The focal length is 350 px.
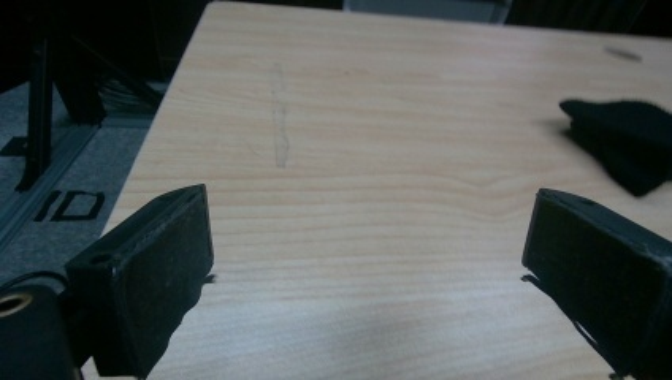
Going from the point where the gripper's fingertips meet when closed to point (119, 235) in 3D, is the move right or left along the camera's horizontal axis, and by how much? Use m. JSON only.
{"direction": "left", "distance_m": 0.051}

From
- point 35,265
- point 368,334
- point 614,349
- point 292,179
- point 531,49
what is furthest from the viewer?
point 35,265

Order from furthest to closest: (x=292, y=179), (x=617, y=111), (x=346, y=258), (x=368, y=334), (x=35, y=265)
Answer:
1. (x=35, y=265)
2. (x=617, y=111)
3. (x=292, y=179)
4. (x=346, y=258)
5. (x=368, y=334)

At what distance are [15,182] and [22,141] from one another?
207mm

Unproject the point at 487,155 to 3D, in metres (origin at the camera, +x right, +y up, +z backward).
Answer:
(0.104, 0.024, -0.237)

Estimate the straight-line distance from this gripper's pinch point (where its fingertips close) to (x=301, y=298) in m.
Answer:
0.05

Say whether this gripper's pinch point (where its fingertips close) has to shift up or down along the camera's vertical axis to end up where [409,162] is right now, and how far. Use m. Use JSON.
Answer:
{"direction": "up", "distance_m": 0.026}

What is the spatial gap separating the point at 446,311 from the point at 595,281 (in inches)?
3.13

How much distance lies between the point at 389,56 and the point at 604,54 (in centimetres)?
32.6

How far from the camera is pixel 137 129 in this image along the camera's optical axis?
47.48 inches

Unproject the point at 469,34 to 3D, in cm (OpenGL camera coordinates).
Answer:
(17.9, 20.9, -45.7)

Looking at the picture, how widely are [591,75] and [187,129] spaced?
435 millimetres

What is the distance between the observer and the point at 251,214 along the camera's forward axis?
17.2cm

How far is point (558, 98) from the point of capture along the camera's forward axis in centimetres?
32.8

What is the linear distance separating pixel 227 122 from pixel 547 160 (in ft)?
0.74

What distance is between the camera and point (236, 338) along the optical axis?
0.412 feet

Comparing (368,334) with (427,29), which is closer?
(368,334)

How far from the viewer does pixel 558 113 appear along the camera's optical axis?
30.3cm

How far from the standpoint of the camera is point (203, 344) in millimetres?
122

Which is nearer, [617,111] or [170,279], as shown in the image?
[170,279]

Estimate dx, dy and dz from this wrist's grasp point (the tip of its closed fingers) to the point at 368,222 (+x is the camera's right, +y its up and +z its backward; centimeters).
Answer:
(0.7, -0.9, -6.4)

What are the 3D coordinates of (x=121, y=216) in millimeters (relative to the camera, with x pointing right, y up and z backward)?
(-103, -12, -164)

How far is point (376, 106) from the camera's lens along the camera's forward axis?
27.3cm

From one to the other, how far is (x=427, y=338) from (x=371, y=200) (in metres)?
0.08

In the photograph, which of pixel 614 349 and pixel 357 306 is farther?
pixel 357 306

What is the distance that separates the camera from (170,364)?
0.12 meters

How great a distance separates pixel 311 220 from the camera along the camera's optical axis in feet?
0.57
